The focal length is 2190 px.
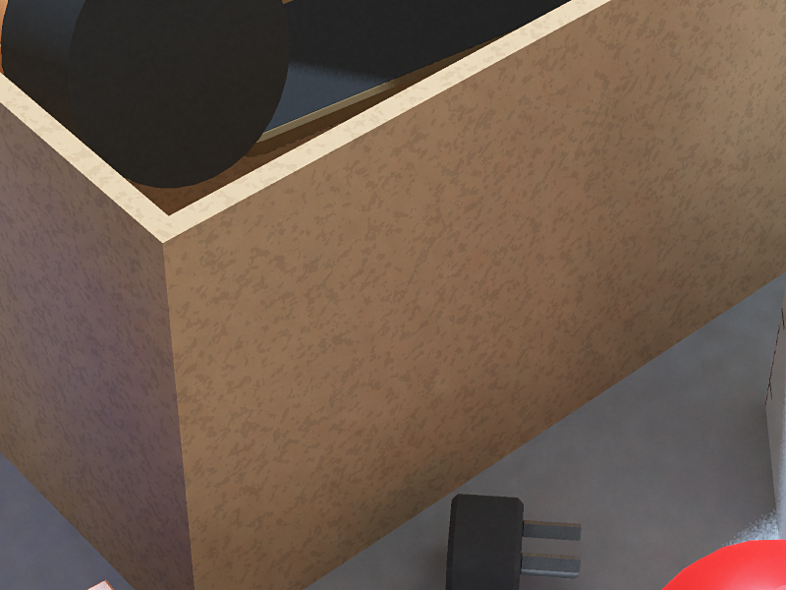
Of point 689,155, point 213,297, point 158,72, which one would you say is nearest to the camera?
point 213,297

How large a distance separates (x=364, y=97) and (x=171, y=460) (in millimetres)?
171

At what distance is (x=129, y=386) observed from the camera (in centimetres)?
60.7

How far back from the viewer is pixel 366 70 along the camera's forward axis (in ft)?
2.42

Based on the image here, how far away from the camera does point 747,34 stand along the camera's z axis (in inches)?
26.77

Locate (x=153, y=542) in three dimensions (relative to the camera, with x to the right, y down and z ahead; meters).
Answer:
(-0.071, 0.073, 0.649)

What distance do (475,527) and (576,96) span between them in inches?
5.27

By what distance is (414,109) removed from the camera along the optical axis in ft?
1.92

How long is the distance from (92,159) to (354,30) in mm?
208

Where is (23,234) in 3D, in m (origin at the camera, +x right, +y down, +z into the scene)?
(-0.104, -0.017, 0.617)

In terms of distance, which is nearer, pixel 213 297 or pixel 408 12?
pixel 213 297

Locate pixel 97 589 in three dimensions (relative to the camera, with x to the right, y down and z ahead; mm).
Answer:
(-78, 78, 581)

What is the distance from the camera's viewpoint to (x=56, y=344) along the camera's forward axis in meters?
0.64

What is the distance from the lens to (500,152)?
0.62 metres

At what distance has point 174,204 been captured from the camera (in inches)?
31.80

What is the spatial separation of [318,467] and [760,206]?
7.67 inches

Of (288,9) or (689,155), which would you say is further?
(288,9)

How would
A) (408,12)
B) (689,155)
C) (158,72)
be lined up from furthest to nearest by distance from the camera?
(408,12) → (689,155) → (158,72)

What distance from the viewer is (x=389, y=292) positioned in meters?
0.62

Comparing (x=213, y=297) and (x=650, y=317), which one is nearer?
(x=213, y=297)

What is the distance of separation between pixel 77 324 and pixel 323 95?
0.15 meters

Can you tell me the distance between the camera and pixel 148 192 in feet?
2.67

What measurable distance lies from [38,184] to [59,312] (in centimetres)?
4.7
